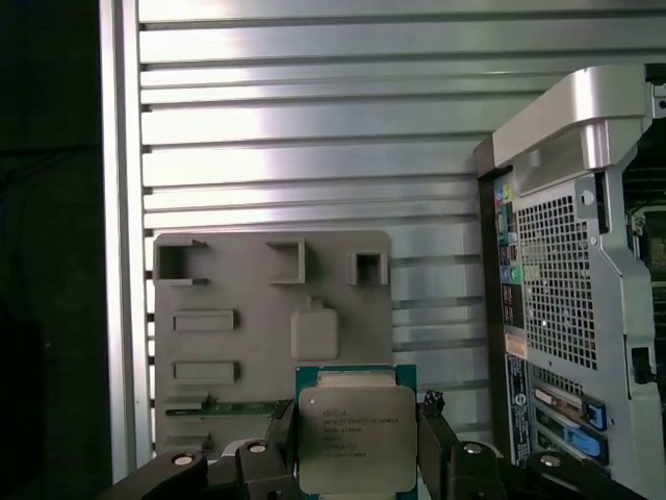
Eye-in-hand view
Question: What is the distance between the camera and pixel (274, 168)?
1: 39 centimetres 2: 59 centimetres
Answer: 1: 39 centimetres

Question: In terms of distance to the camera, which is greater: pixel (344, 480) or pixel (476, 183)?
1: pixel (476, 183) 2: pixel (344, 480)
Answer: 1: pixel (476, 183)

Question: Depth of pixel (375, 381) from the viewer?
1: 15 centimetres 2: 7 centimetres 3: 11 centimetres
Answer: 1: 15 centimetres

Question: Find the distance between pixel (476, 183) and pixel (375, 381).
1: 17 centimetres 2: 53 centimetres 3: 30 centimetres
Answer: 3: 30 centimetres

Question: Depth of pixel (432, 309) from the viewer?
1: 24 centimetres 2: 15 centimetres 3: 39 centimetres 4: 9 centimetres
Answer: 3: 39 centimetres

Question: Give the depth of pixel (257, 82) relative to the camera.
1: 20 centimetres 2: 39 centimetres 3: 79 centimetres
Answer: 2: 39 centimetres

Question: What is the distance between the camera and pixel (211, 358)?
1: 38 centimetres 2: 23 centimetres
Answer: 1: 38 centimetres

